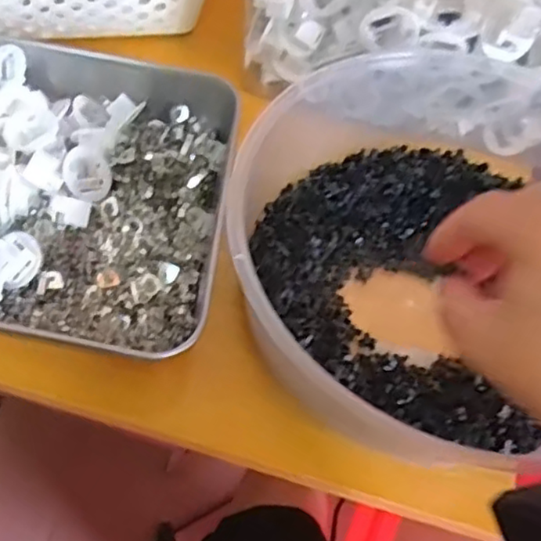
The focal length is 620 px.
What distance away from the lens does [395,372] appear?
361 mm

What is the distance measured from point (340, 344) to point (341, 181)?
0.107 m

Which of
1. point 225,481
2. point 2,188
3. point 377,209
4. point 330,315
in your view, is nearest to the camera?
point 2,188

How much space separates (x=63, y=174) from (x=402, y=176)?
20.8 cm

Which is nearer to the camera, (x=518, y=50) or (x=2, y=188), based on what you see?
(x=2, y=188)

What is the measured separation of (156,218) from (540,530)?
0.255 metres

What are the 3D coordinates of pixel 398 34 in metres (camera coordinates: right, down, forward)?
(0.068, -0.132, 0.401)

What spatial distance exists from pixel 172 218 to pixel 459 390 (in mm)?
191

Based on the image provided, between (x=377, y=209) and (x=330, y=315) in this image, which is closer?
(x=330, y=315)

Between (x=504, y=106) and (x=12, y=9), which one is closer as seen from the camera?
(x=12, y=9)

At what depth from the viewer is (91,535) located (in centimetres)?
74.4

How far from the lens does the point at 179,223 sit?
1.261 feet

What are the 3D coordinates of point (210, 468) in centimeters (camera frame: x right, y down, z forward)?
(-7.8, 26.1, 79.0)

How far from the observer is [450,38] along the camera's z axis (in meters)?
0.405

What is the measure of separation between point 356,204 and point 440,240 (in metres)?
0.103

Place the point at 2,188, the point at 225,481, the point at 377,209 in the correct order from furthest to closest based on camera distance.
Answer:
the point at 225,481, the point at 377,209, the point at 2,188

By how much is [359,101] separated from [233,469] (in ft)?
1.660

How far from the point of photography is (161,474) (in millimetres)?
790

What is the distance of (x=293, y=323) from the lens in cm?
35.3

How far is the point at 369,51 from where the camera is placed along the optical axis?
40.8 cm

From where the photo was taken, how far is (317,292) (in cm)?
37.6

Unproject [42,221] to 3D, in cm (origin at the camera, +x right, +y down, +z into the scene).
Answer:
(-13.8, -3.0, 36.4)

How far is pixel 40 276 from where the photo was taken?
1.107 feet
